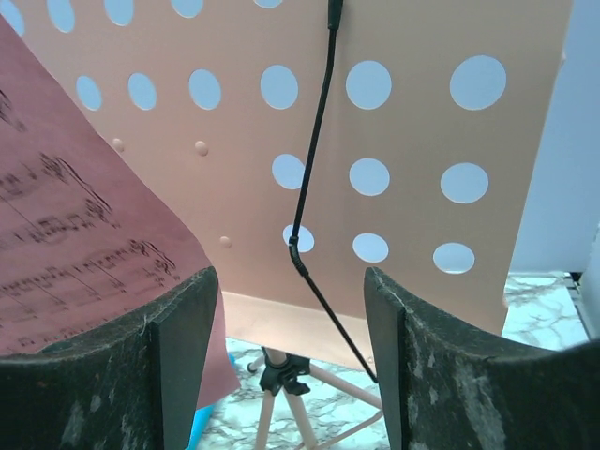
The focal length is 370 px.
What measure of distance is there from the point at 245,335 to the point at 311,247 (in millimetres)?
72

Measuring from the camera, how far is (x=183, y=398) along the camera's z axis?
10.3 cm

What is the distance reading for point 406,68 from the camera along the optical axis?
0.146 m

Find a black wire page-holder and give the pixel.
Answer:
(314,141)

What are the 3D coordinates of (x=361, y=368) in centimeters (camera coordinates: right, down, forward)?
(3.3, 7.8, 20.4)

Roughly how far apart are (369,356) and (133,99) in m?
0.197

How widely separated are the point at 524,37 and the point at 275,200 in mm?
131

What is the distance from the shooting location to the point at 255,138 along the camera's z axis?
0.621ft

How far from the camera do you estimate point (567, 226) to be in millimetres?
702

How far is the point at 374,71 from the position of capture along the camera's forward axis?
0.151 meters

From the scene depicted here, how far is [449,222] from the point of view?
17.2 centimetres

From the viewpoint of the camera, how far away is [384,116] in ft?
0.519

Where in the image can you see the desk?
[403,123]

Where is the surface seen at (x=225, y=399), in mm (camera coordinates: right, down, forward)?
(-143, 317, 673)

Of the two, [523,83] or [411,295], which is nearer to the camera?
[411,295]

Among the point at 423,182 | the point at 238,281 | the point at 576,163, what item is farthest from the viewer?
the point at 576,163

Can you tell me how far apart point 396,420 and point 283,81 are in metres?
0.142

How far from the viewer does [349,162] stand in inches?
6.90
